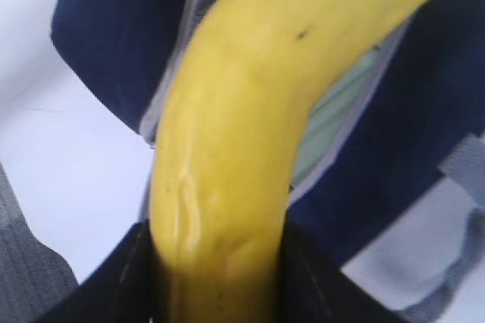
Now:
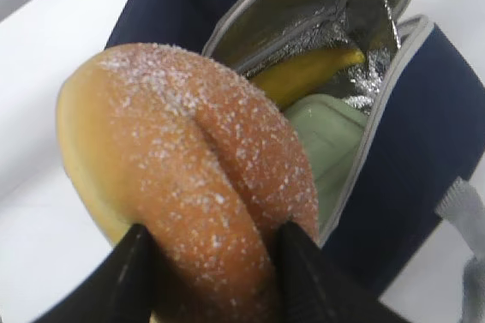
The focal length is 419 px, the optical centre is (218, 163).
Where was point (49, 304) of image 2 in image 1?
[52, 174]
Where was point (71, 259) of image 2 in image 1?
[71, 135]
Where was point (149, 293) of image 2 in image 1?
on the gripper
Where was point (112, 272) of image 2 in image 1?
on the gripper
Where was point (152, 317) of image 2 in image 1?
on the gripper
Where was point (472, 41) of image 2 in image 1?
out of view
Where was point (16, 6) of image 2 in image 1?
out of view
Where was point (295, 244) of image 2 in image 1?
on the gripper
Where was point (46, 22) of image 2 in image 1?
out of view
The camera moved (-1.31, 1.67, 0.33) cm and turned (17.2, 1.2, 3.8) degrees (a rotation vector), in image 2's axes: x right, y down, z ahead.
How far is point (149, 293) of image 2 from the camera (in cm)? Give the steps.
Same point in image 1: it moves with the camera, so can't triangulate
Estimated depth ~ 10.6 cm
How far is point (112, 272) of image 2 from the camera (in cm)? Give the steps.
Same point in image 1: it moves with the camera, so can't triangulate
Estimated depth ~ 8.9 cm
